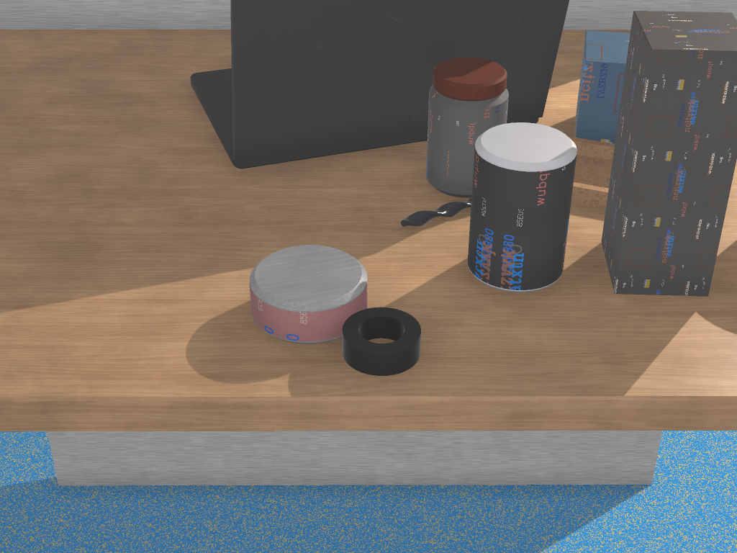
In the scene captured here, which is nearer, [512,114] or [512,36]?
[512,36]

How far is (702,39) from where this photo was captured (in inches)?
29.19

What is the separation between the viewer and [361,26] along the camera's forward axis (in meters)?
0.932

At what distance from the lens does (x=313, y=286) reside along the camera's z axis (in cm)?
77.6

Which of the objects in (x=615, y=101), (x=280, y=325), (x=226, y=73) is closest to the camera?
(x=280, y=325)

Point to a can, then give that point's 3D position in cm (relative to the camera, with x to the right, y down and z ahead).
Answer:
(520,206), at (10.9, -5.0, 78.8)

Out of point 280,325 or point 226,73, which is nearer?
point 280,325

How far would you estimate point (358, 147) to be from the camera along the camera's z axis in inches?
40.43

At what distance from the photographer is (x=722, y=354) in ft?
2.522

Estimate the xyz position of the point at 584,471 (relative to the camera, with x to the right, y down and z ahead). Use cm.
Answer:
(33.3, 30.1, 169.9)

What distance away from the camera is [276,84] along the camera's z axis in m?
0.945

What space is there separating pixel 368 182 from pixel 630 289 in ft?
0.869

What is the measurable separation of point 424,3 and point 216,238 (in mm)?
268

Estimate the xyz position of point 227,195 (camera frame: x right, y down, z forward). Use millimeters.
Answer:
(-123, -71, 958)

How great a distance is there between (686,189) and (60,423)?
463mm

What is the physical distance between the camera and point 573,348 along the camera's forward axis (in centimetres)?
77.5

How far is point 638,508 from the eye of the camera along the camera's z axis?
5.483 feet

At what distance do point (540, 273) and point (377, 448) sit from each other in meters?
0.897
